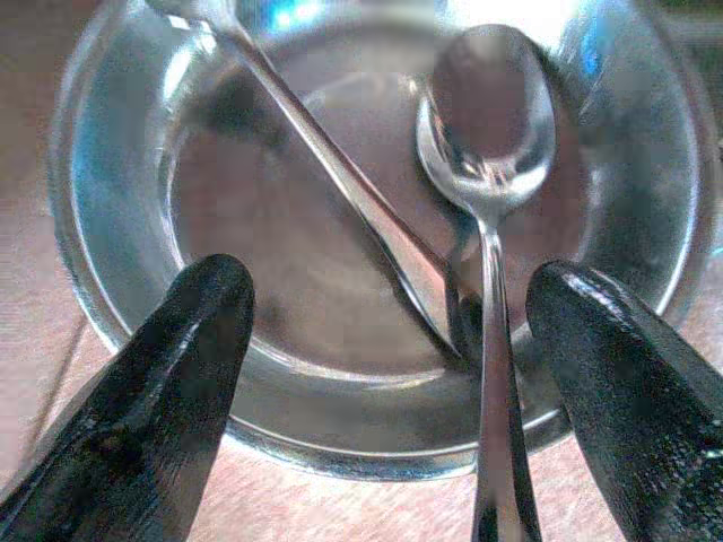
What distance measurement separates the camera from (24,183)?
0.568 feet

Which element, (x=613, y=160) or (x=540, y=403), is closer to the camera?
(x=540, y=403)

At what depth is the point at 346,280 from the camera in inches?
5.52

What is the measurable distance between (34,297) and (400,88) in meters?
0.144

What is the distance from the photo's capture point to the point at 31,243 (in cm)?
16.2

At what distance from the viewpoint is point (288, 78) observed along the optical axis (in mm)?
157

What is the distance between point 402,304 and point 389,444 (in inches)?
1.67

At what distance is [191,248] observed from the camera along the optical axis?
139 millimetres

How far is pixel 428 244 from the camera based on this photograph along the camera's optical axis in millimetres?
140

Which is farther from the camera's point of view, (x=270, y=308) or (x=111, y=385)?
(x=270, y=308)

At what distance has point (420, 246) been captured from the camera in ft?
0.451

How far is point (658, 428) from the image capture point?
6.4 centimetres

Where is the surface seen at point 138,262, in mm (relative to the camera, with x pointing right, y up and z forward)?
(-64, 2, 128)

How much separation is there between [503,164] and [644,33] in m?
0.055

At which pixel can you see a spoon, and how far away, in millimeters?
(488, 171), 141 millimeters

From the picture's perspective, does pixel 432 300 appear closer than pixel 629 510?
No

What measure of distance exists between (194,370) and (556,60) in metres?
0.146

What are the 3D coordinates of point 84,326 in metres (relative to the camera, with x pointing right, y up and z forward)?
(-0.091, -0.018, 0.146)
